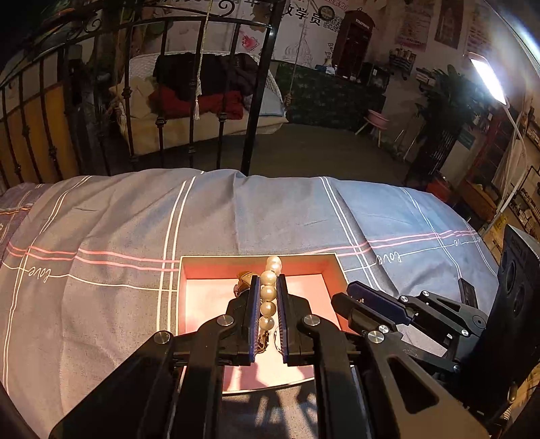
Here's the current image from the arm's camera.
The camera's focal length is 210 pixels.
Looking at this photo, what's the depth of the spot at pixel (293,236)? Close to 0.338m.
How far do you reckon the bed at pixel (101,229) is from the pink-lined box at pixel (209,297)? Somewhere around 0.202m.
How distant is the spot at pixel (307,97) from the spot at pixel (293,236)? Roughly 2.292m in a straight line.
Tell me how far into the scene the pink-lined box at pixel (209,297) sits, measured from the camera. Roughly 0.239m from the viewpoint.
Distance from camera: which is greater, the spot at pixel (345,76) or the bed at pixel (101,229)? The spot at pixel (345,76), by depth.
